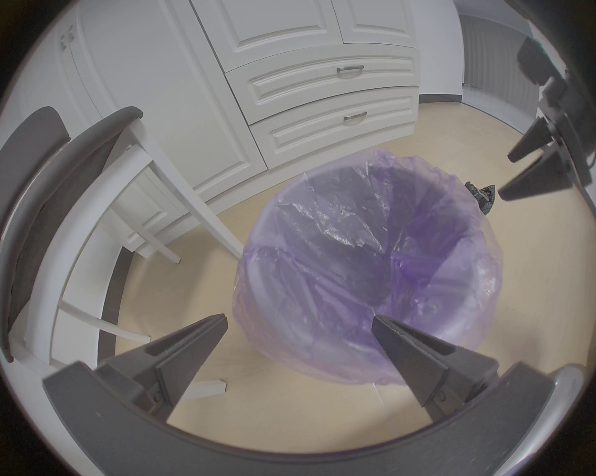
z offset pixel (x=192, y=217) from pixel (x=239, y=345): 0.300 m
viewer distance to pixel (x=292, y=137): 0.523 m
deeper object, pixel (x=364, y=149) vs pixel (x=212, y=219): pixel (x=364, y=149)
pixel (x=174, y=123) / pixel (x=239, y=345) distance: 0.654 m
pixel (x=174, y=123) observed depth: 0.348 m
